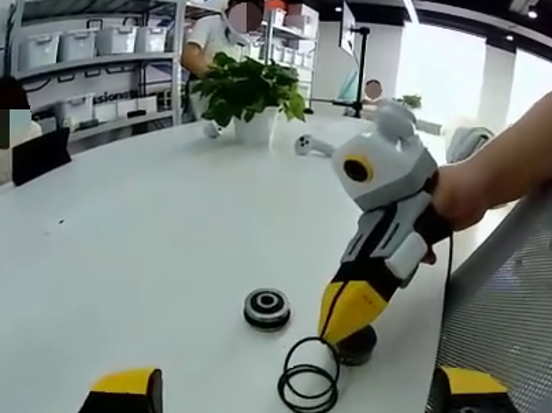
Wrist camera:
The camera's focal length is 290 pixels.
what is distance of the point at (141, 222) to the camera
around 0.431 metres
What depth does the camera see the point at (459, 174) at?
around 0.227 metres
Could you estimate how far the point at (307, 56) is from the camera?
around 4.141 metres
